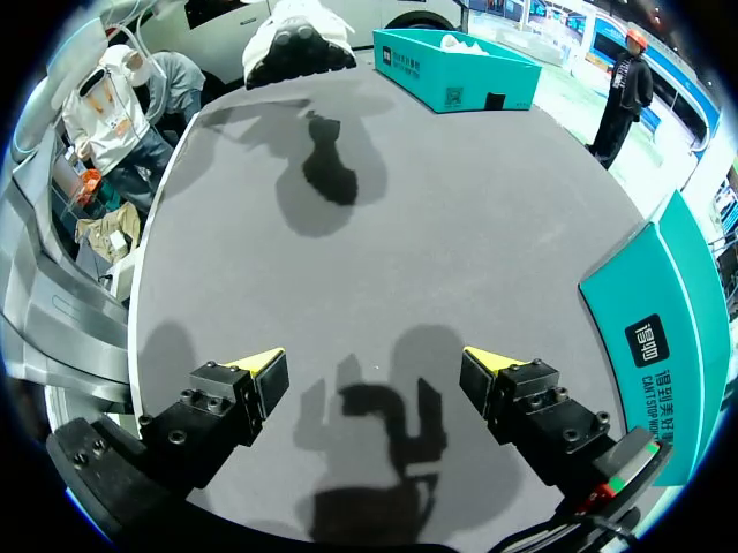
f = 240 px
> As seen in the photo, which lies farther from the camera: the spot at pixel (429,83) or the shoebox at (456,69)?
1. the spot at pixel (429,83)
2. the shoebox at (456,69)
1. the spot at pixel (429,83)
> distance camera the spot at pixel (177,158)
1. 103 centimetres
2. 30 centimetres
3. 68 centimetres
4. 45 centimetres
4. 45 centimetres
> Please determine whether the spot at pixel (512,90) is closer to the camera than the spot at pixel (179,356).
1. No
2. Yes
1. No
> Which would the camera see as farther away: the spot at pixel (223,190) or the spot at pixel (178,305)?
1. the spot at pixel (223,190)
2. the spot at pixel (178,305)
1. the spot at pixel (223,190)
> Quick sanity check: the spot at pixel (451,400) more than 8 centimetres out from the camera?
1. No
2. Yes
2. Yes
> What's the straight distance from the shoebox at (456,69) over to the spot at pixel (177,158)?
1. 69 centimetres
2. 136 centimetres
1. 69 centimetres
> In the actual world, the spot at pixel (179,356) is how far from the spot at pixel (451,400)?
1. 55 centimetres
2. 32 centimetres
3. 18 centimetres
2. 32 centimetres
